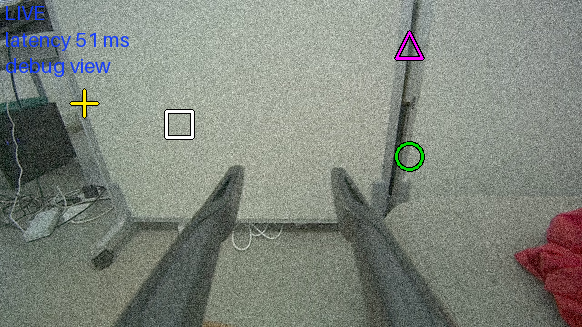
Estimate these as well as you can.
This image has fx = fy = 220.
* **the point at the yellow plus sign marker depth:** 70 cm
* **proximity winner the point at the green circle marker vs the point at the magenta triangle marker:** the point at the magenta triangle marker
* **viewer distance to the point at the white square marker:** 70 cm
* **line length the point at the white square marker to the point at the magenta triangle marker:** 71 cm
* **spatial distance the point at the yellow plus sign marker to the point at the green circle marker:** 106 cm
